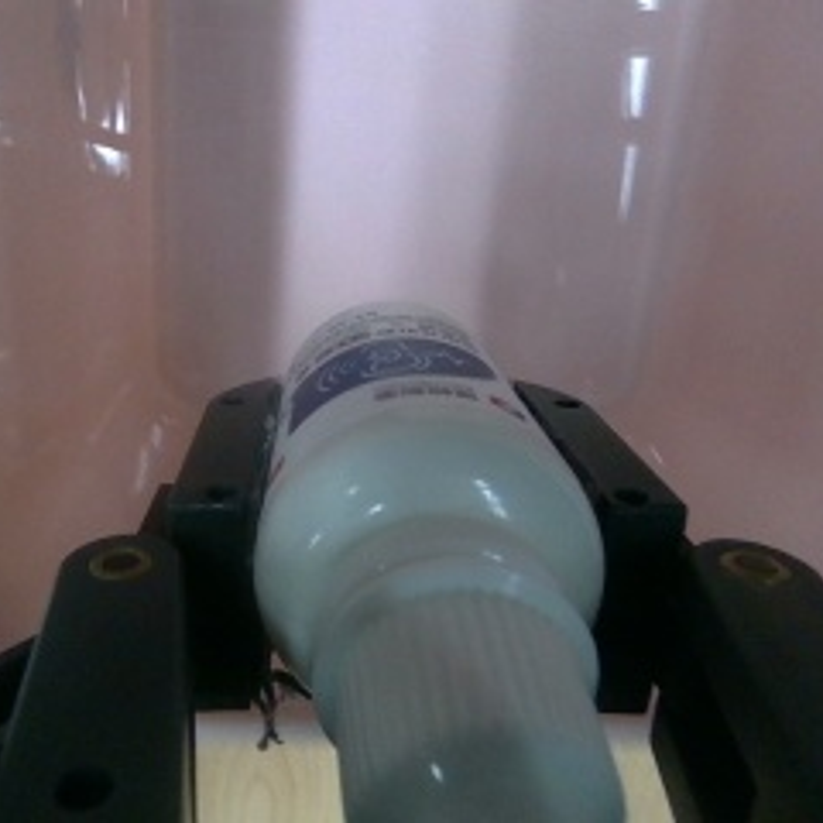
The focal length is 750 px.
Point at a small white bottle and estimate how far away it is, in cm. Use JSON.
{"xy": [426, 560], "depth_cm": 6.3}
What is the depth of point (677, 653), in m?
0.072
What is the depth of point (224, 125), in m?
0.198
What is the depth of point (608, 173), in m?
0.204
